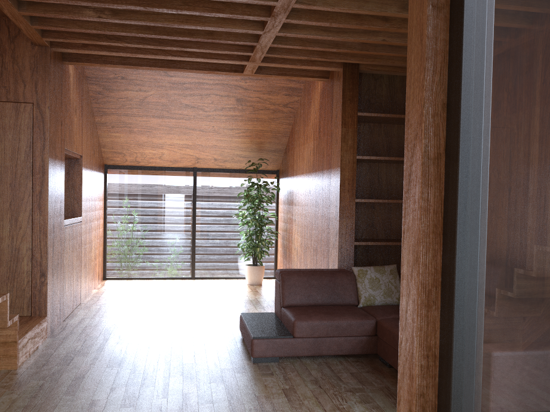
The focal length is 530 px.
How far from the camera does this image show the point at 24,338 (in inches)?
142

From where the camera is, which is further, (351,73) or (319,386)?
(351,73)

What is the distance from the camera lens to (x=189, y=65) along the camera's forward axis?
480 centimetres

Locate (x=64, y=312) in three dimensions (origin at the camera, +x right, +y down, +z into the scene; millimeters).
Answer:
(-1912, 973, 4830)

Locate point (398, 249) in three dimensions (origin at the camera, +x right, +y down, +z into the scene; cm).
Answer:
(121, 43, 515)

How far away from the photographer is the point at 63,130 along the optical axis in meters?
4.66

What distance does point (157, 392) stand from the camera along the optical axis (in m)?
3.08

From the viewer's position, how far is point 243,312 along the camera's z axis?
5311 mm

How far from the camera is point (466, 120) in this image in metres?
1.13

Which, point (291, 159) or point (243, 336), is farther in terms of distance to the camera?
point (291, 159)

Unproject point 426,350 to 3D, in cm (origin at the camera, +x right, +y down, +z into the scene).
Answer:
(34, 33, 119)

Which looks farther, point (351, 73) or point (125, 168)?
point (125, 168)

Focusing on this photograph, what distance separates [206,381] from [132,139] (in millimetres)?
4170

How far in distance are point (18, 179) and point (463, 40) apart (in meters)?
3.85

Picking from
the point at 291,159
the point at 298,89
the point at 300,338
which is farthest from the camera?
the point at 291,159

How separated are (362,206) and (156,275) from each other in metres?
3.46

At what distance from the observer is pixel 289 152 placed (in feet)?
22.5

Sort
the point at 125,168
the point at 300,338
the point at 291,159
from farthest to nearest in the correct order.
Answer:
the point at 125,168 → the point at 291,159 → the point at 300,338

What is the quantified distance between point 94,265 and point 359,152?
11.5 ft

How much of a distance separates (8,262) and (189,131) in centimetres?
303

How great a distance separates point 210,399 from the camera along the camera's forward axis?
299cm

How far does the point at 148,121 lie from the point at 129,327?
278cm

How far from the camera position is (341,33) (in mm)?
3754
